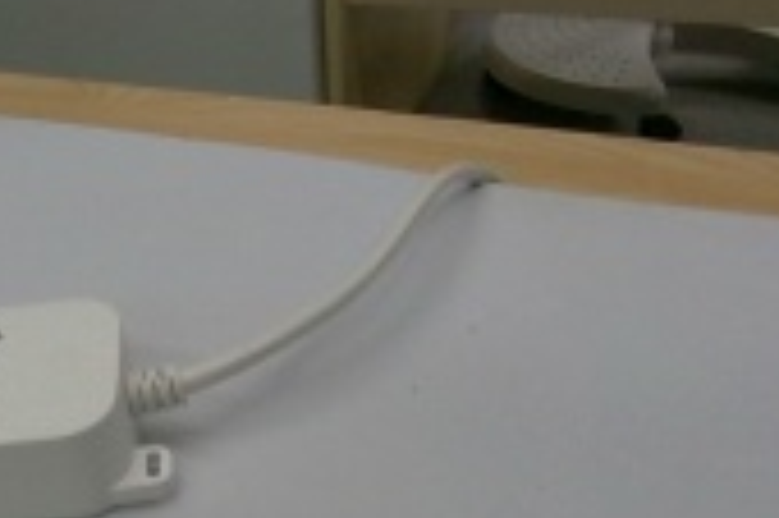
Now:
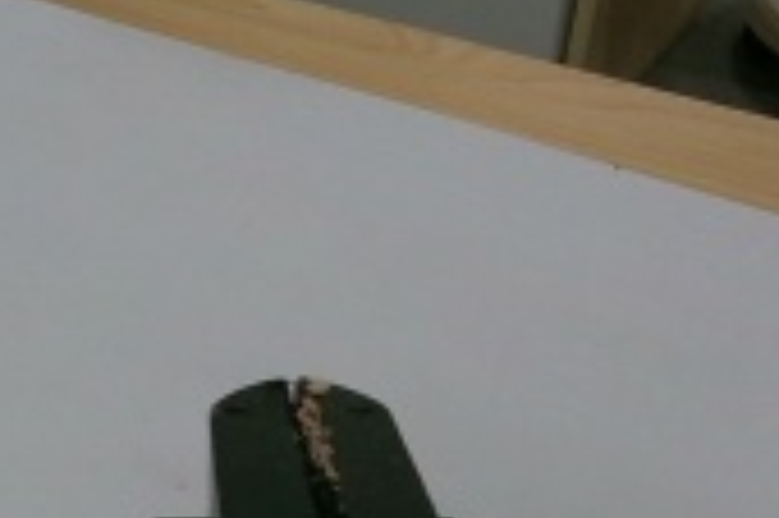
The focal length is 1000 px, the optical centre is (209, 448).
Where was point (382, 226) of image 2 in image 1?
[42, 194]
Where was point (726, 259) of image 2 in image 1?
[245, 179]
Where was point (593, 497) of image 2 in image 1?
[139, 304]
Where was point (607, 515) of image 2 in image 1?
[145, 311]
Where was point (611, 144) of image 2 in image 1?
[210, 133]
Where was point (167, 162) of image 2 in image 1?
out of view
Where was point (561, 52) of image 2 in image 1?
[323, 108]
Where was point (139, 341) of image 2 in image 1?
out of view
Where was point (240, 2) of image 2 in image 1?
out of view
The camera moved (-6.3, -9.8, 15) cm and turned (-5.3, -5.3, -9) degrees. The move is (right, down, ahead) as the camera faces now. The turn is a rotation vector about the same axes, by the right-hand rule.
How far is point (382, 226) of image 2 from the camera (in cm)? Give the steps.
Same point in image 1: (42, 194)
Lens distortion: small
Corrected for the turn = (42, 194) rotated by (5.3, 5.3, 9) degrees = (182, 80)
Shift in x = 182 - 382 = -200 px
Pixels from centre = 182 - 209 = -27 px
Depth = (focal length · move right - pixels from centre · move ahead) / shift = (1000 · (-6.3) - (-27) · 15) / (-200) = (-6300 - (-405)) / (-200) = -5895 / (-200) = 29.5 cm
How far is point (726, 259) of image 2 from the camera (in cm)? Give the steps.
Same point in image 1: (245, 179)
Lens distortion: small
Corrected for the turn = (245, 179) rotated by (5.3, 5.3, 9) degrees = (391, 91)
Shift in x = 391 - 726 = -335 px
Pixels from centre = 391 - 209 = 182 px
Depth = (focal length · move right - pixels from centre · move ahead) / shift = (1000 · (-6.3) - 182 · 15) / (-335) = (-6300 - 2730) / (-335) = -9030 / (-335) = 27.0 cm
